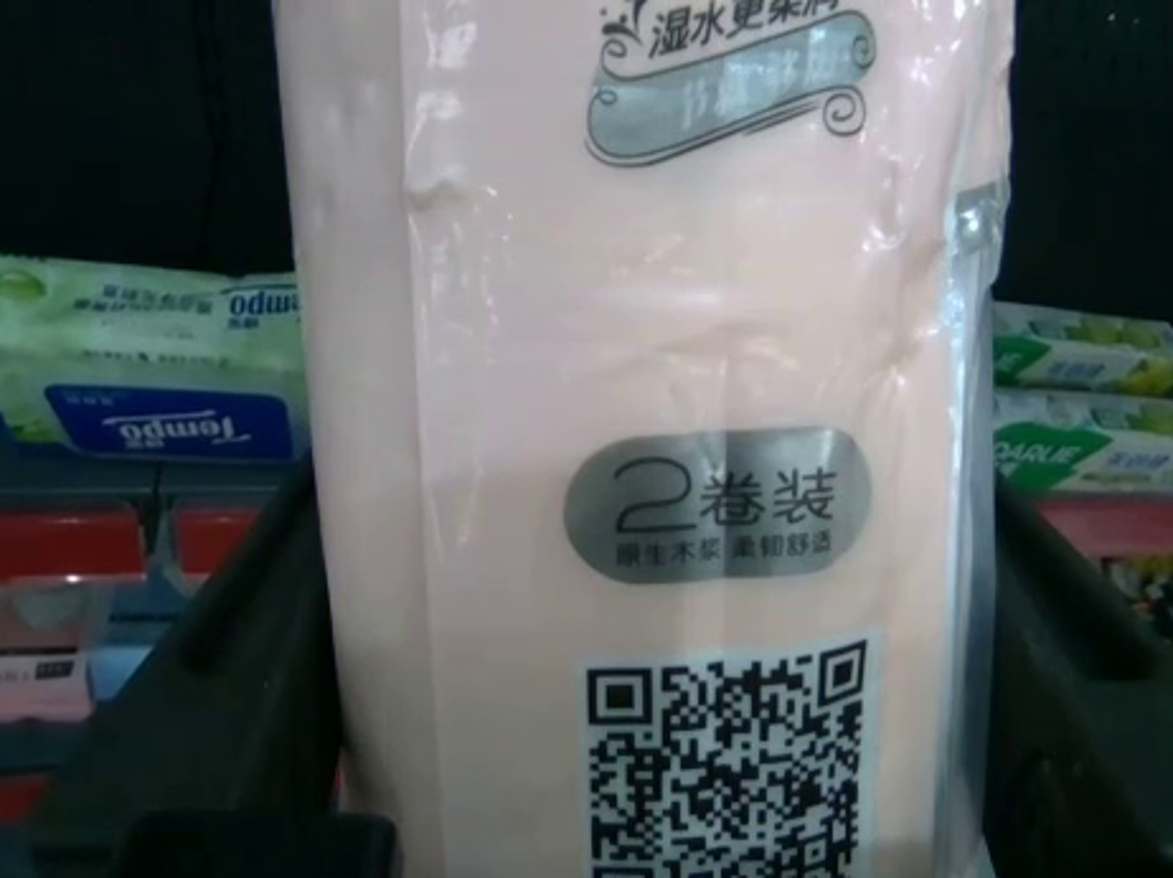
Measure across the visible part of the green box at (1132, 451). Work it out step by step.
Real size: about 6.0 cm
Edges: (1132, 399), (1132, 491)
Size in pixels = 491 - 399 = 92 px
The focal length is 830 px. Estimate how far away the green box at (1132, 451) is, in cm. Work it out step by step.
Depth = focal length * real size / size in pixels = 830 * 6.0 / 92 = 54.1 cm
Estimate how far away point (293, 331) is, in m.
0.347
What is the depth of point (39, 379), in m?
0.332
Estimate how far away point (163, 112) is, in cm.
53.2
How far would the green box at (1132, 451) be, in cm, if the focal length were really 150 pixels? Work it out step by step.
Depth = focal length * real size / size in pixels = 150 * 6.0 / 92 = 9.8 cm
